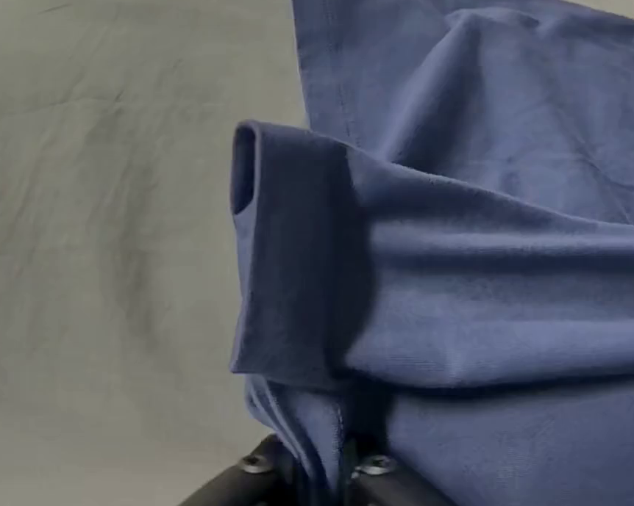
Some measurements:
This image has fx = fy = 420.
Prompt: Please give distance of the spot at pixel (228, 123) from the spot at pixel (214, 239). Report lengths in cm. Roughly is fine. Just the number.
Response: 6

Prompt: Say how far the spot at pixel (465, 136) is from the spot at pixel (458, 38). Report lengths in cm. Roughly is fine. Just the number.
Response: 5

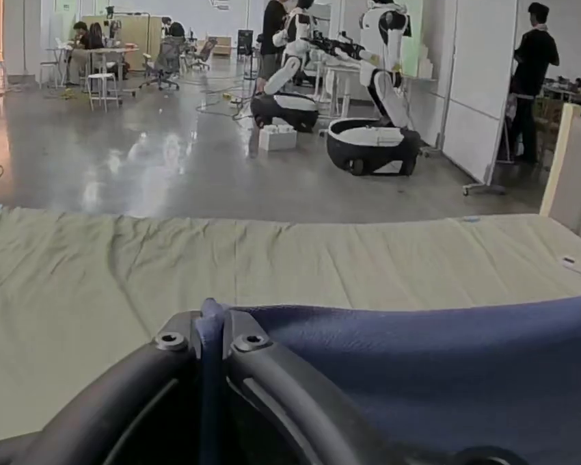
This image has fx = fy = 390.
Prompt: Please give distance of the spot at pixel (13, 25) from the spot at pixel (397, 95). Report lengths in cm. Roughly is fine. Just the number.
Response: 624

Prompt: Say how far the spot at pixel (320, 293) is from the spot at pixel (65, 59). Report lengths in cm. Roughly is fine. Just the number.
Response: 637

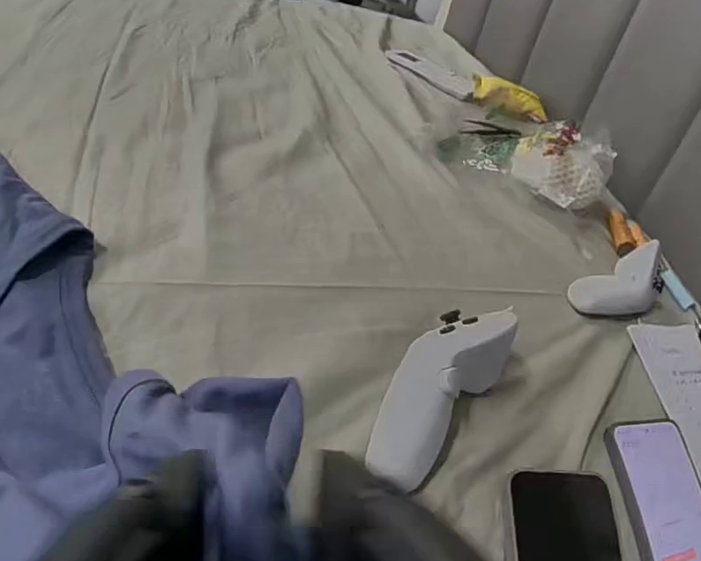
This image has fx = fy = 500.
Prompt: Please give distance of the spot at pixel (465, 429) from the spot at pixel (621, 448). Report lengths in cm. Roughly is fine. Just the number.
Response: 12

Prompt: Say how far the spot at pixel (624, 2) is from the spot at pixel (377, 241). Report lengths in cm. Roughly is fine. Just the number.
Response: 50

